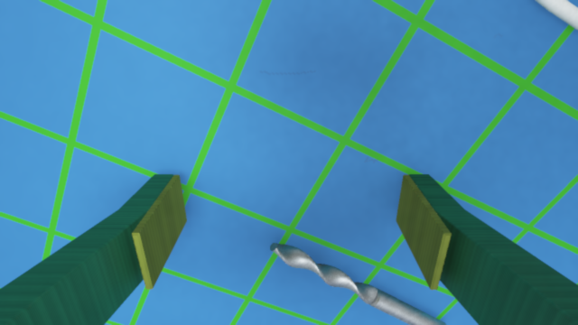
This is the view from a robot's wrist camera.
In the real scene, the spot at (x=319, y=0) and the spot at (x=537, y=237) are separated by 13.4 cm, point to point.
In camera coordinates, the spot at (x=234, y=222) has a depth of 13.5 cm.
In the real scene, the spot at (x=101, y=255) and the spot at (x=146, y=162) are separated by 4.6 cm, point to point.
